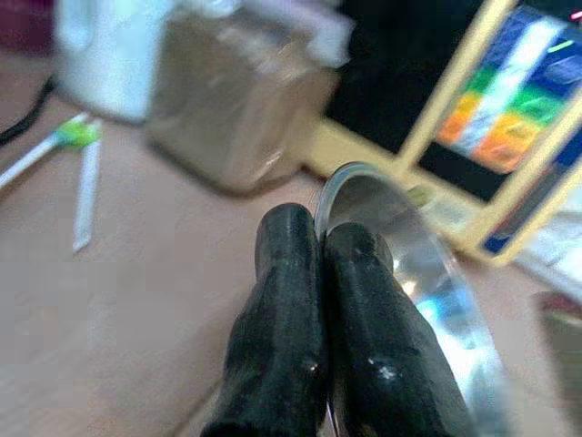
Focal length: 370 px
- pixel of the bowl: (410, 255)
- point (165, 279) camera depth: 20.0 centimetres.
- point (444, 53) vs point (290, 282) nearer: Point (290, 282).
